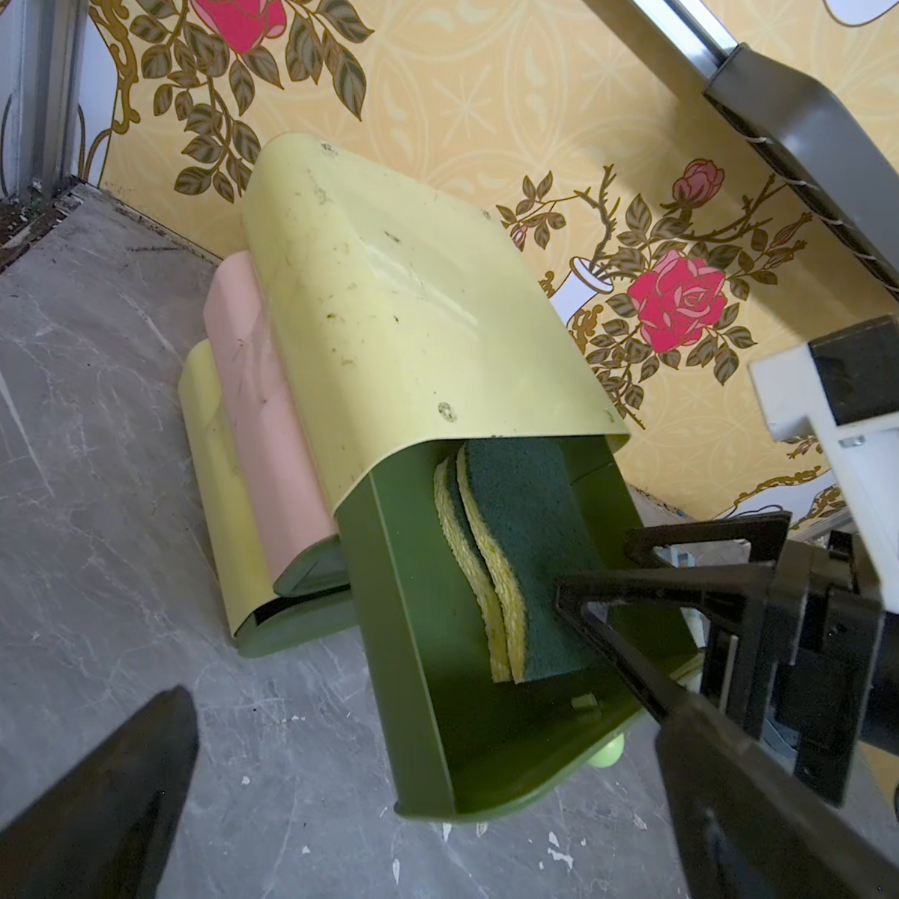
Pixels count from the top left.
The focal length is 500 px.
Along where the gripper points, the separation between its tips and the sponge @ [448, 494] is 17.3 cm.
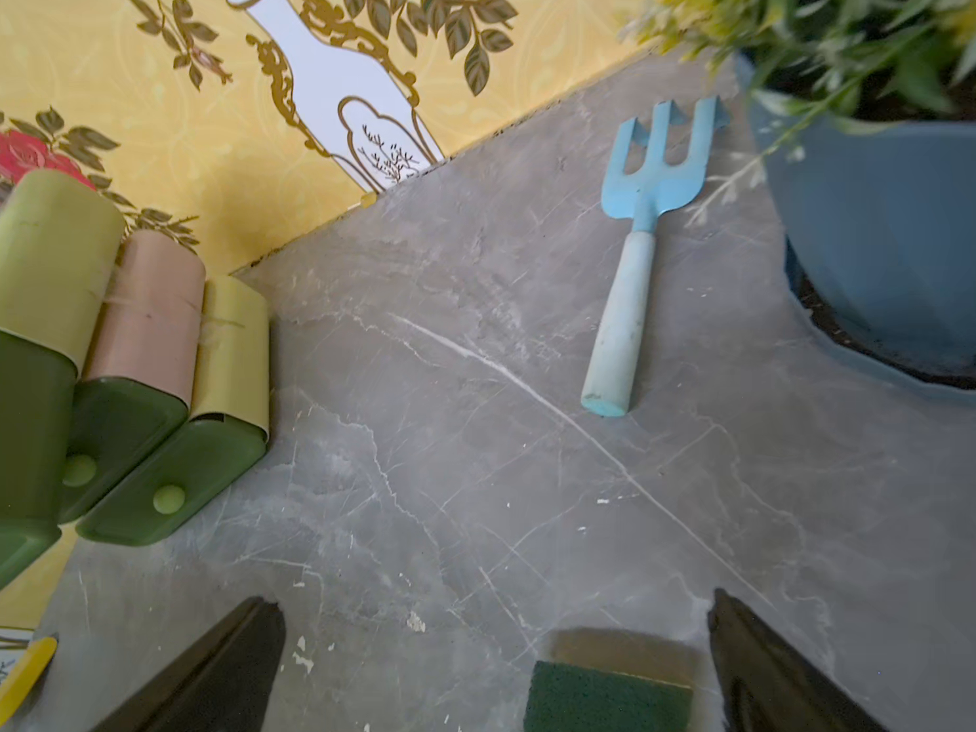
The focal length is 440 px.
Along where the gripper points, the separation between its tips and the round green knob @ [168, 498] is 25.1 cm.
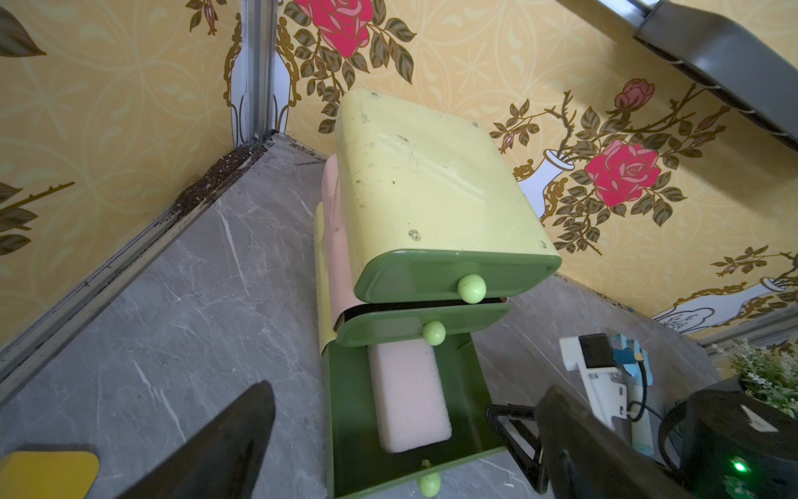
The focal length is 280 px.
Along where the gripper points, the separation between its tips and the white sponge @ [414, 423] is 11.5 cm.
